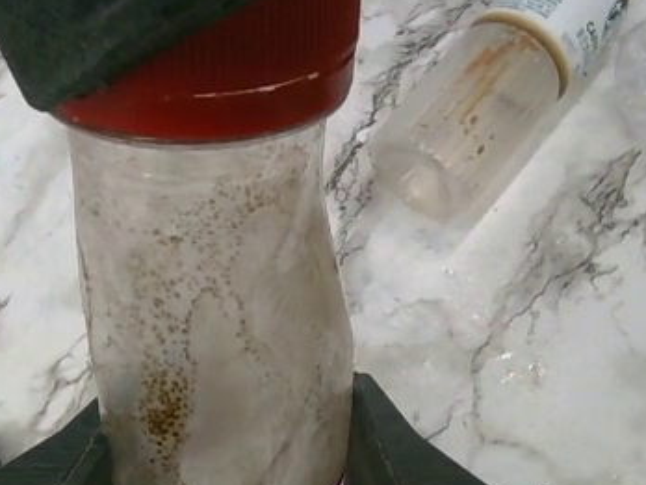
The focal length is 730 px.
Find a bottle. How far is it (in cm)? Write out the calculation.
Location: (457, 140)
Edge pixels: (473, 23), (561, 97)
Size in the image = sqrt((561 - 473)^2 + (97 - 23)^2) = 115 px
Actual size ≈ 5.1 cm
Distance from the camera = focal length * actual size / size in the image = 730 * 5.1 / 115 = 32.4 cm
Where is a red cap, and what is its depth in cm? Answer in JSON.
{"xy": [268, 69], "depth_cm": 7.8}
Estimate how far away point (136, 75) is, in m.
0.076
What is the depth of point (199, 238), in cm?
8.8
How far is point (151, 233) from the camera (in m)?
0.088
